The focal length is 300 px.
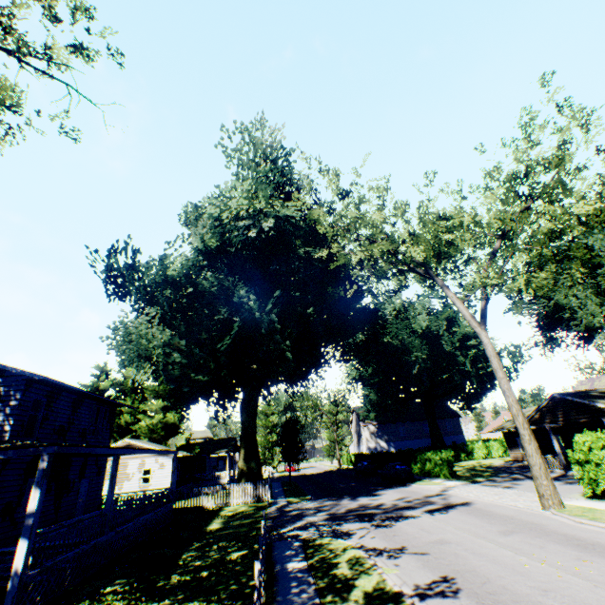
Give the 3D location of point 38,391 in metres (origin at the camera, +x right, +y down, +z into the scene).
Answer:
(-14.02, 4.69, 16.13)

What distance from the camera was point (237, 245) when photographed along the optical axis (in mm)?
23071

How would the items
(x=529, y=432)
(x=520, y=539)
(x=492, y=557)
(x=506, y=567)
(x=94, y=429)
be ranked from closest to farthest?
(x=506, y=567) → (x=492, y=557) → (x=520, y=539) → (x=529, y=432) → (x=94, y=429)

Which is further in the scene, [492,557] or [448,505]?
[448,505]

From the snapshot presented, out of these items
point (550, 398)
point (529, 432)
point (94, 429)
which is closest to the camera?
point (529, 432)

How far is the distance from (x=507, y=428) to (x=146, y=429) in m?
44.4

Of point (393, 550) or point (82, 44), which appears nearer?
point (393, 550)

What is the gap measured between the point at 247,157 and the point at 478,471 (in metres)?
38.0

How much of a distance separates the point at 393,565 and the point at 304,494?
19.7 meters

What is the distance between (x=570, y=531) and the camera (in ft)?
36.9

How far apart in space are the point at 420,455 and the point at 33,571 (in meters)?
32.9

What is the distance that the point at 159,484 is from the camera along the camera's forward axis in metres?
33.3

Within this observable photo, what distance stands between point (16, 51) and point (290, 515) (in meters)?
28.7

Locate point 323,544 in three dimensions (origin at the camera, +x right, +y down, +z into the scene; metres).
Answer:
(0.86, 9.72, 12.30)

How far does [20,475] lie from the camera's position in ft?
48.4

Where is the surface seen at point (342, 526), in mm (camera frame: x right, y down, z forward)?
(1996, 11070, 15139)

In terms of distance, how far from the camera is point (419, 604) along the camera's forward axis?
7.36m

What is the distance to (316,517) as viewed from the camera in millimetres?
17500

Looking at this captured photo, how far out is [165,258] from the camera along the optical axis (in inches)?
949

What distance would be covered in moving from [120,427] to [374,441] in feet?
149

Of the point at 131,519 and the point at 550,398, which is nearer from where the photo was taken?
the point at 131,519

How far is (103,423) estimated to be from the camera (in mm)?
22585

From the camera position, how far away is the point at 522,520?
1301 centimetres
